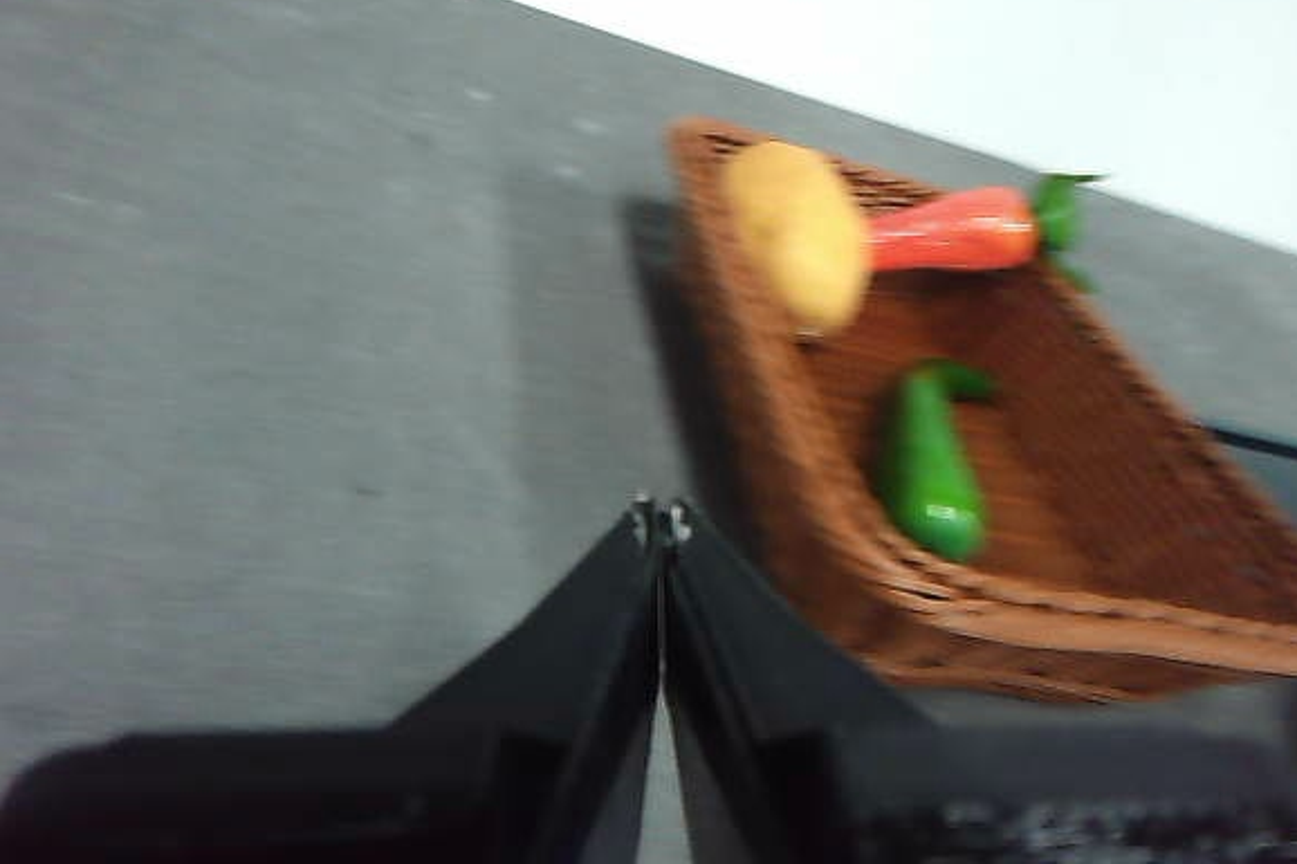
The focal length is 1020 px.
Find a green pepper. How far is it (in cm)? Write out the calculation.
Pixel: (925, 461)
Edges: (881, 457), (968, 460)
Apparent size = √((968 − 881)² + (460 − 457)²) = 87 px
Real size ≈ 2.9 cm
Distance from the camera = focal length × real size ÷ apparent size = 1020 × 2.9 ÷ 87 = 34.0 cm
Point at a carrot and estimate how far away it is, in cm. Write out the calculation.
Pixel: (950, 227)
Edges: (950, 193), (957, 269)
Apparent size = √((957 − 950)² + (269 − 193)²) = 76 px
Real size ≈ 3.6 cm
Distance from the camera = focal length × real size ÷ apparent size = 1020 × 3.6 ÷ 76 = 48.3 cm
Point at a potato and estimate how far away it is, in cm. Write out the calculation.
Pixel: (797, 232)
Edges: (748, 148), (856, 311)
Apparent size = √((856 − 748)² + (311 − 148)²) = 196 px
Real size ≈ 8.2 cm
Distance from the camera = focal length × real size ÷ apparent size = 1020 × 8.2 ÷ 196 = 42.7 cm
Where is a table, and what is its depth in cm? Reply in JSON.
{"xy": [261, 304], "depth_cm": 34.2}
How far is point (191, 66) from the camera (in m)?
0.464
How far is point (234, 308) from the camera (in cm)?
33.6
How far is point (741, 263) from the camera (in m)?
0.360
